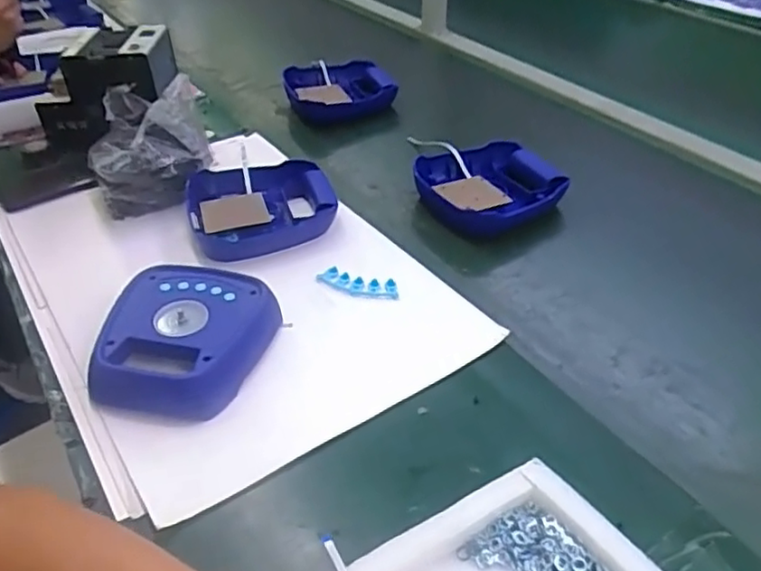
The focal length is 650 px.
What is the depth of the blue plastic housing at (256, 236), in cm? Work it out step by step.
Edges: (188, 218), (338, 199)
Actual size ≈ 19.2 cm
Size in pixels = √((338 − 188)² + (218 − 199)²) = 151 px
Distance from the camera = focal length × actual size / size in pixels = 650 × 19.2 / 151 = 82.6 cm
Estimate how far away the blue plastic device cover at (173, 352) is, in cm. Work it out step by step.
Edges: (97, 338), (274, 338)
Actual size ≈ 17.5 cm
Size in pixels = 274 − 97 = 177 px
Distance from the camera = focal length × actual size / size in pixels = 650 × 17.5 / 177 = 64.3 cm
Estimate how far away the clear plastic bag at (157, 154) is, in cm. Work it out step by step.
Edges: (119, 87), (152, 212)
Actual size ≈ 17.1 cm
Size in pixels = √((152 − 119)² + (212 − 87)²) = 129 px
Distance from the camera = focal length × actual size / size in pixels = 650 × 17.1 / 129 = 86.2 cm
